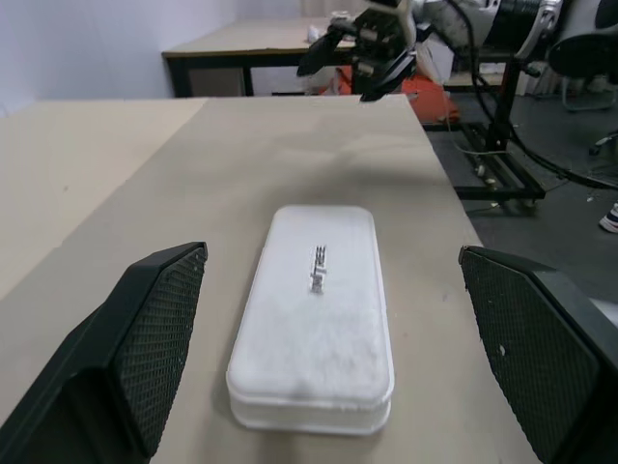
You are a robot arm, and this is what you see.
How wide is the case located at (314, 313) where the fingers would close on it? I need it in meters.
0.084 metres.
